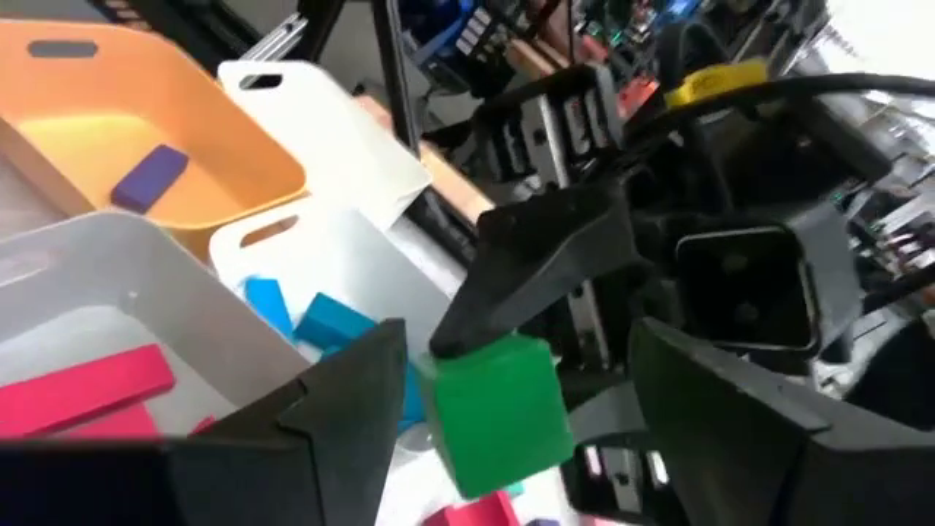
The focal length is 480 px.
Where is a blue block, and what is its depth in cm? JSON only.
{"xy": [332, 326], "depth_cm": 36.1}
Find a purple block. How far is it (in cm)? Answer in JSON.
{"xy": [154, 174], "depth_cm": 38.3}
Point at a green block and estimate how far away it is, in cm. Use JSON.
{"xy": [491, 392], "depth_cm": 10.8}
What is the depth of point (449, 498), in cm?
36.1
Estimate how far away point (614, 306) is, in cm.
18.1
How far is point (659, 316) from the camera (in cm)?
17.5
